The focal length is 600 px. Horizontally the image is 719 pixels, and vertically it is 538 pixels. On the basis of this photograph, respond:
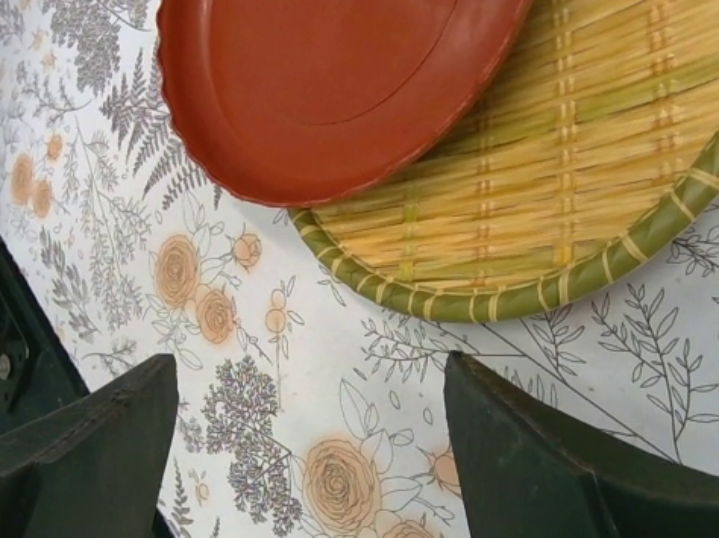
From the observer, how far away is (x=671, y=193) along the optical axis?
0.519 ft

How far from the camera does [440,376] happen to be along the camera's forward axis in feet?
0.72

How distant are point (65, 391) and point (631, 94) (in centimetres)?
37.0

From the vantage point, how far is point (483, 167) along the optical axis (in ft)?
0.66

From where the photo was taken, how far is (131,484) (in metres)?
0.11

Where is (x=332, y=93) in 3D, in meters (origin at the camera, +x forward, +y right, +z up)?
(0.224, -0.010, 0.065)

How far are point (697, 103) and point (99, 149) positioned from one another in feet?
1.10

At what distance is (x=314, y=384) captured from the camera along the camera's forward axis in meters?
0.26

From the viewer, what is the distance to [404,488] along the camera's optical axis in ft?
0.74

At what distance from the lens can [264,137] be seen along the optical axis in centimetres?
24.4

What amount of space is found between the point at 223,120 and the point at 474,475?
19.0 cm

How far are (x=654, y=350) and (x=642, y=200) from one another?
45mm

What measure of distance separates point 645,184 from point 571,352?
5.7 cm

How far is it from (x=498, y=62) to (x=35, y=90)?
1.295ft

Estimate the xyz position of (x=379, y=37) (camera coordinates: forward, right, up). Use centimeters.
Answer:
(21.2, 0.7, 8.1)

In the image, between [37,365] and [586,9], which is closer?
[586,9]

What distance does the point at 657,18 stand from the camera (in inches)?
6.69

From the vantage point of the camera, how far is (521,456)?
94 mm

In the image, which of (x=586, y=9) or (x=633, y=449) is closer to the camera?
(x=633, y=449)

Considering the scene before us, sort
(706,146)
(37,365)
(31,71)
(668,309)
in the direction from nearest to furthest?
(706,146) < (668,309) < (37,365) < (31,71)

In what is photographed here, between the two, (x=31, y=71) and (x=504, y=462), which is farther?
(x=31, y=71)

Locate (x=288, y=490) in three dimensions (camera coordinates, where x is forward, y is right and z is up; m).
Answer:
(0.261, -0.032, -0.099)

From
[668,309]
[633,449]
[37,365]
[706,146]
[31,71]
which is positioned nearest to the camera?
[633,449]
